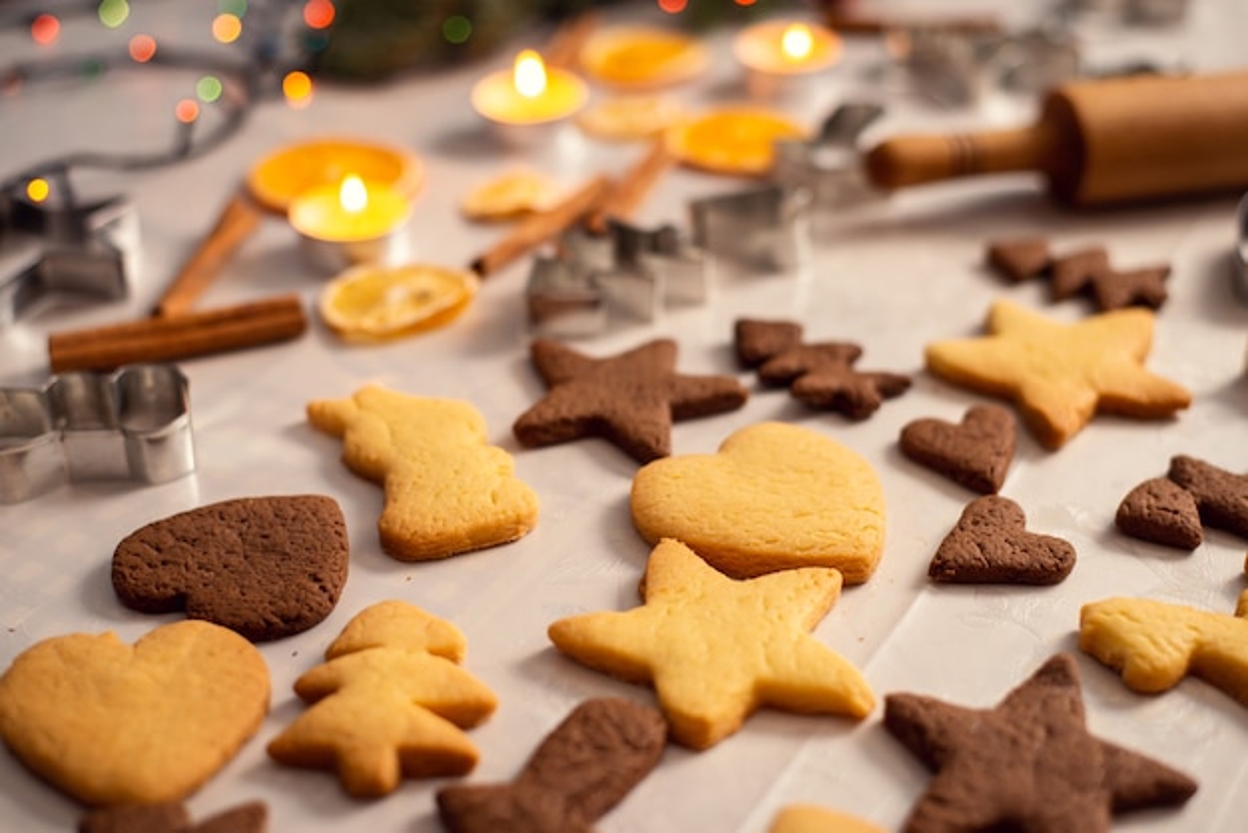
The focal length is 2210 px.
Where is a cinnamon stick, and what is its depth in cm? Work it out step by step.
Position in the image: (178, 335)
Edges: (48, 355), (306, 315)
Size in pixels = √((306 - 48)² + (355 - 315)²) = 261 px
Physical size ≈ 6.6 cm
Distance from the camera = focal length × physical size / size in pixels = 2210 × 6.6 / 261 = 55.9 cm
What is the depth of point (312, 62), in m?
0.717
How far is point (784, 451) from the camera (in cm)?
51.2
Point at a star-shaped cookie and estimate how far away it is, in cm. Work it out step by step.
Position in the image: (720, 646)
Edges: (553, 626), (856, 670)
Size in pixels = √((856 - 553)² + (670 - 626)²) = 306 px
Physical size ≈ 6.3 cm
Distance from the camera = focal length × physical size / size in pixels = 2210 × 6.3 / 306 = 45.5 cm
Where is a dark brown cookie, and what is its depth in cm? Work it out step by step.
Position in the image: (240, 564)
Edges: (112, 572), (347, 556)
Size in pixels = √((347 - 112)² + (572 - 556)²) = 236 px
Physical size ≈ 5.1 cm
Distance from the camera = focal length × physical size / size in pixels = 2210 × 5.1 / 236 = 47.8 cm
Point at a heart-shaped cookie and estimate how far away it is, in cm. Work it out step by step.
Position in the image: (766, 503)
Edges: (632, 493), (884, 513)
Size in pixels = √((884 - 632)² + (513 - 493)²) = 253 px
Physical size ≈ 5.6 cm
Distance from the camera = focal length × physical size / size in pixels = 2210 × 5.6 / 253 = 48.9 cm
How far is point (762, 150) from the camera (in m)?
0.670
